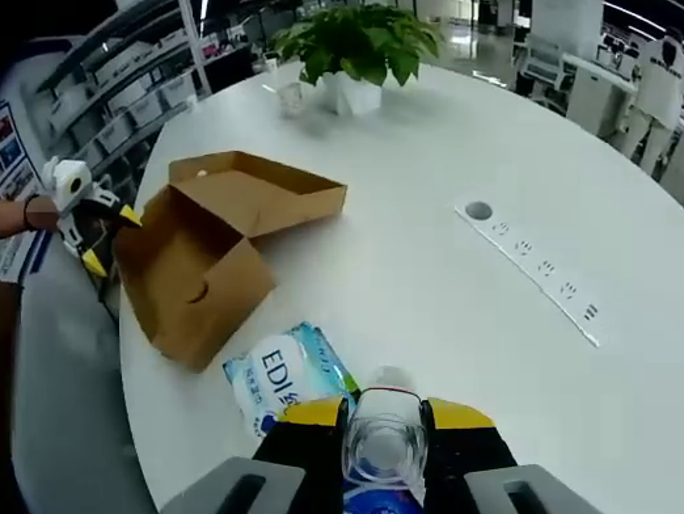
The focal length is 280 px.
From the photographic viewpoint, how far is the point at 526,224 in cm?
33.4

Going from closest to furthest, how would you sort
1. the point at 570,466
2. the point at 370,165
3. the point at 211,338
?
the point at 570,466 < the point at 211,338 < the point at 370,165

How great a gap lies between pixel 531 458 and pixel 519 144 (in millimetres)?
571

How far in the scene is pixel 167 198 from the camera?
1.392ft

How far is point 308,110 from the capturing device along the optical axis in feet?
2.339

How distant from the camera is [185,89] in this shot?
1651 millimetres

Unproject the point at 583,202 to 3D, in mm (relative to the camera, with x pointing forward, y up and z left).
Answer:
(343, 105, -416)

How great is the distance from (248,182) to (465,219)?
0.360 metres

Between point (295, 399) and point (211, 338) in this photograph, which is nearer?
point (295, 399)

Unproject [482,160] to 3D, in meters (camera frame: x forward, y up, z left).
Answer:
(0.442, 0.183, -0.253)

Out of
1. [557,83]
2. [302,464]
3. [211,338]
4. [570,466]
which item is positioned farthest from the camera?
[557,83]

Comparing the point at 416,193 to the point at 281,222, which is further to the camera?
the point at 416,193

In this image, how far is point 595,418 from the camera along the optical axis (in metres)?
0.158

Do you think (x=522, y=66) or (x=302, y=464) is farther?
(x=522, y=66)

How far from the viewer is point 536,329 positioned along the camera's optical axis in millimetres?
242

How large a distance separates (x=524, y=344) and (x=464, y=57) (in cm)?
548.3

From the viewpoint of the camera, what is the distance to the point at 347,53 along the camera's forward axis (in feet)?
1.546

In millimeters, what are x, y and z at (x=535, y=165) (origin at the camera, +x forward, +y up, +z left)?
(418, 184, -362)

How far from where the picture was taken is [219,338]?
293 mm

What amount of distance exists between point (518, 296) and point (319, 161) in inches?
16.27

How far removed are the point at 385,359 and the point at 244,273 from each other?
175mm

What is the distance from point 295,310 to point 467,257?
0.716ft

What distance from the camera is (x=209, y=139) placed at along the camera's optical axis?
745mm
